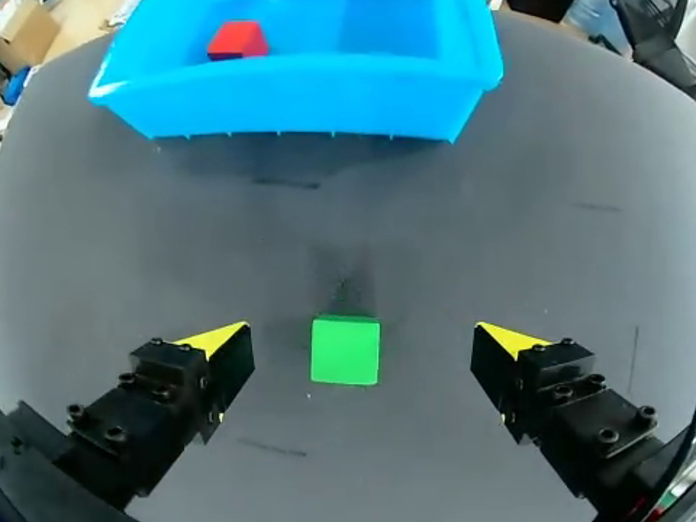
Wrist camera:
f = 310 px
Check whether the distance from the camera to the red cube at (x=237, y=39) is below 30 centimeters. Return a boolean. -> true
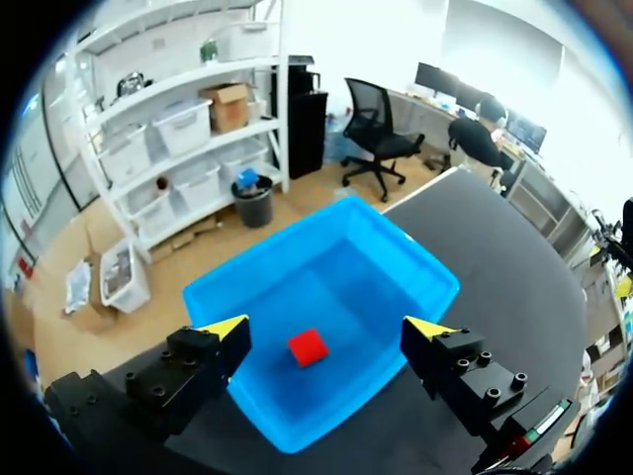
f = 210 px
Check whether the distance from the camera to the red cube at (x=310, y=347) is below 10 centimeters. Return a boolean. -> false
